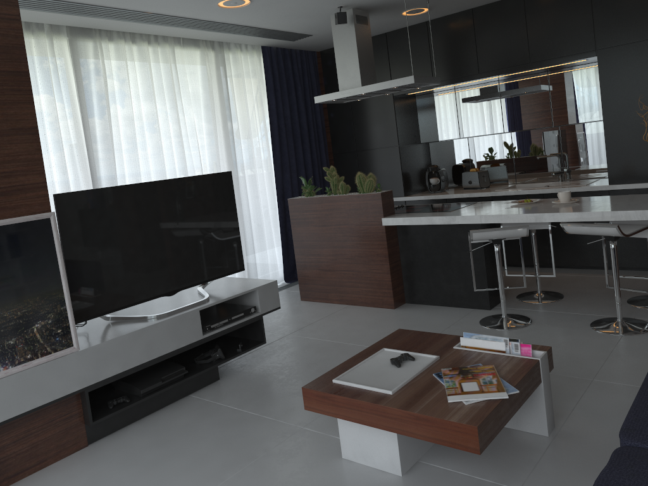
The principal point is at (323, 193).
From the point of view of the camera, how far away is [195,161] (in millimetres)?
5288

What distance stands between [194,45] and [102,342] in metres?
3.30

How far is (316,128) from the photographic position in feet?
21.8

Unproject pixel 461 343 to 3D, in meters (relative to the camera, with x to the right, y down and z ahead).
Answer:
(0.65, 0.71, 2.64)

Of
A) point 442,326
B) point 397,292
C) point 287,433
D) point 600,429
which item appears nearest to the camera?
point 600,429

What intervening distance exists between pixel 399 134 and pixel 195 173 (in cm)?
226

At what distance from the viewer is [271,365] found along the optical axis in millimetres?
3655

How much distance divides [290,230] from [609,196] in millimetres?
3240

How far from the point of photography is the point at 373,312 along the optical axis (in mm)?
4547

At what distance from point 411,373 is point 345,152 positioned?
438 centimetres

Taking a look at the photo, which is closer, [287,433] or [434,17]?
[287,433]

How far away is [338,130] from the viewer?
6.60 metres

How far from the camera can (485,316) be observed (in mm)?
4112

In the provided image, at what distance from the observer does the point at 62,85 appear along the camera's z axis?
14.4 ft

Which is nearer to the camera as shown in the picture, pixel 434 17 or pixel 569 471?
pixel 569 471

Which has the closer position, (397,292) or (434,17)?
(397,292)

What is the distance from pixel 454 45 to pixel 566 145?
153 cm

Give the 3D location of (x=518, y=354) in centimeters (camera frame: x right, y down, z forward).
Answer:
(86, 72, 248)

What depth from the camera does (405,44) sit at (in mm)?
5899

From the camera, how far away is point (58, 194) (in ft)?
9.66

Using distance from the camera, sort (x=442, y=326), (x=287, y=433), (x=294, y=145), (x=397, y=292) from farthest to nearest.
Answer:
(x=294, y=145) > (x=397, y=292) > (x=442, y=326) > (x=287, y=433)

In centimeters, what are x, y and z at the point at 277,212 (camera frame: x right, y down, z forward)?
(-50, 21, 604)

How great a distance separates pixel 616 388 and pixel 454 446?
1.27m
